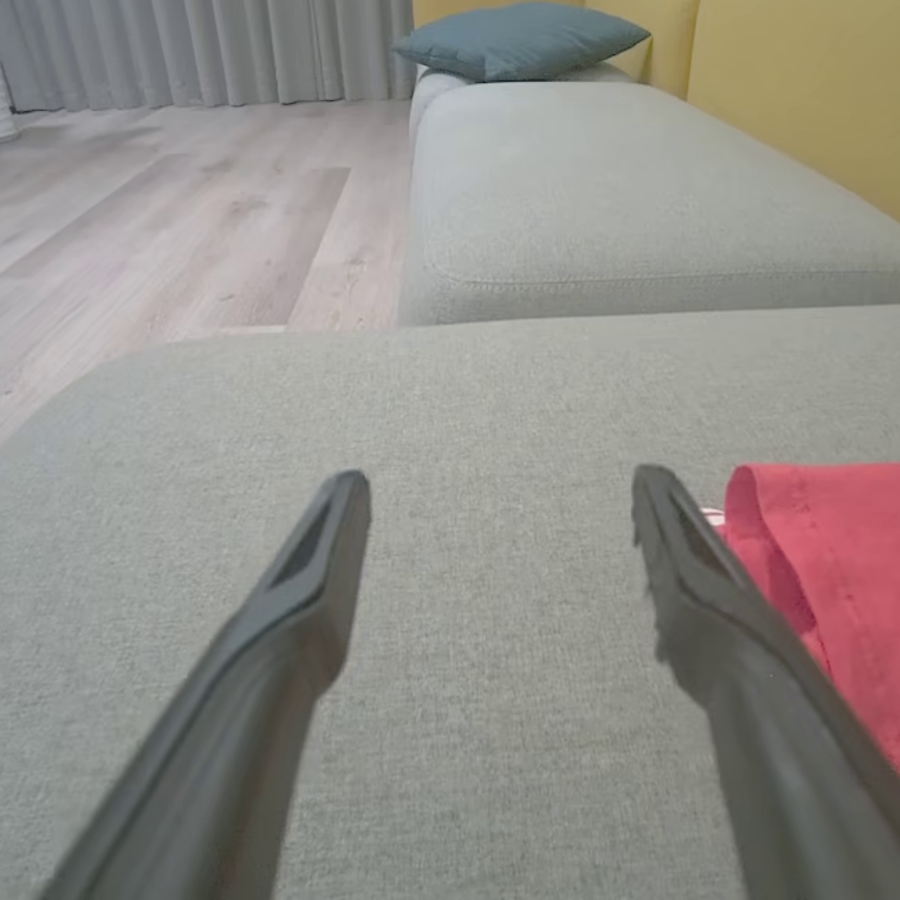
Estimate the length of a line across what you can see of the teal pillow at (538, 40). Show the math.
Actual size ≈ 64.9 cm
Edge pixels: (394, 48), (649, 34)
Apparent size = sqrt((649 - 394)^2 + (48 - 34)^2) = 255 px
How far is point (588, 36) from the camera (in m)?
1.607
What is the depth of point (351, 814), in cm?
20.1
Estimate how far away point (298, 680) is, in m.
0.075
